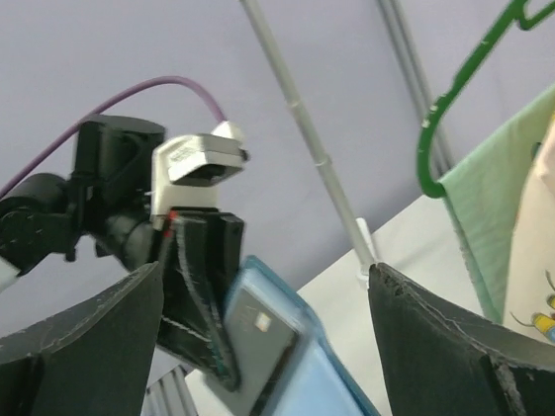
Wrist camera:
What is the distance between the camera and the grey credit card at pixel column 263, row 335?
Options: 27.6 cm | 13.9 cm | 3.5 cm | 7.0 cm
Answer: 27.6 cm
How far does the grey credit card at pixel column 263, row 335 sit to either side of the jaws?
Answer: 0.2 cm to the left.
